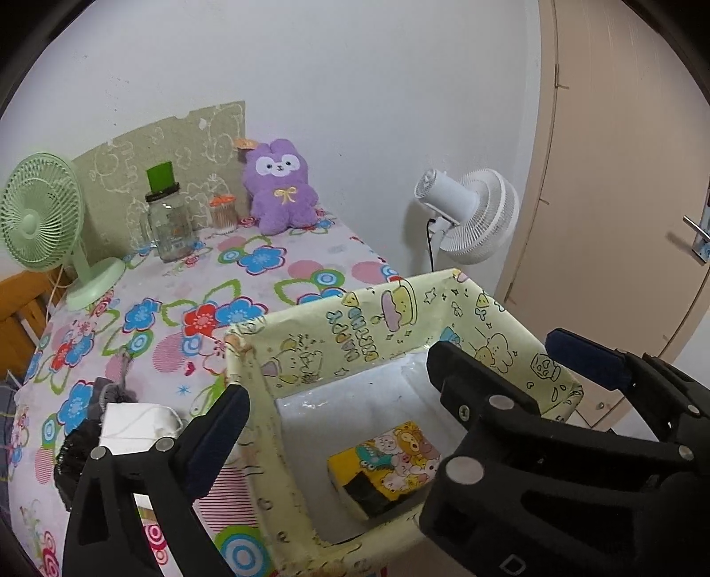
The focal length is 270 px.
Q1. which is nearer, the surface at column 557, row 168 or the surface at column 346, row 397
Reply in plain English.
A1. Between the surface at column 557, row 168 and the surface at column 346, row 397, the one more in the foreground is the surface at column 346, row 397.

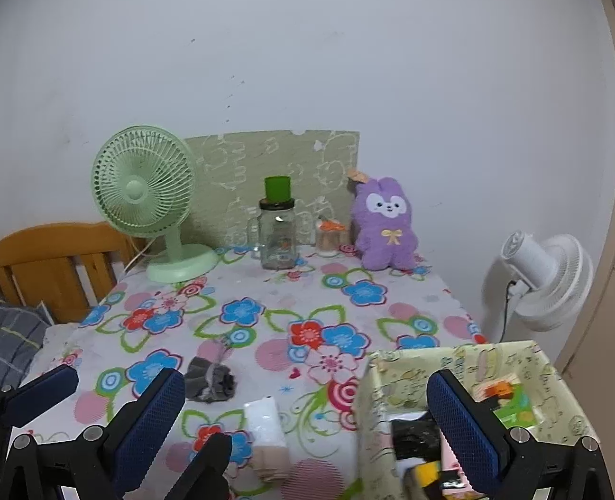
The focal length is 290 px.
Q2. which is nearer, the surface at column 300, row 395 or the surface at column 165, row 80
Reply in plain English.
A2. Between the surface at column 300, row 395 and the surface at column 165, row 80, the one more in the foreground is the surface at column 300, row 395.

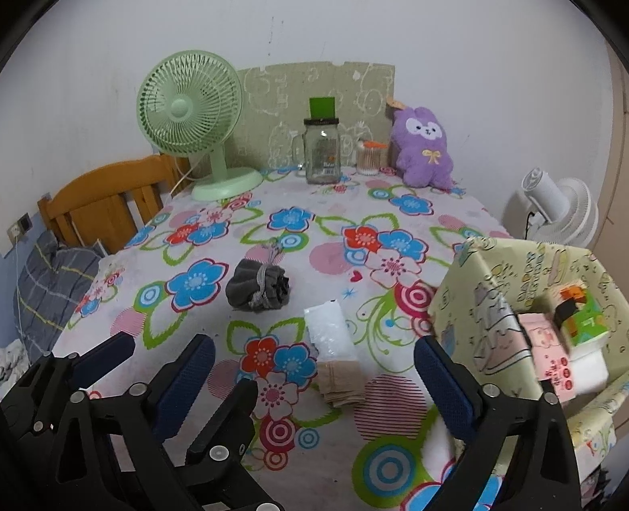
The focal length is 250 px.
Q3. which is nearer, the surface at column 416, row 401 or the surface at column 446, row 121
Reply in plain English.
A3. Between the surface at column 416, row 401 and the surface at column 446, row 121, the one more in the foreground is the surface at column 416, row 401.

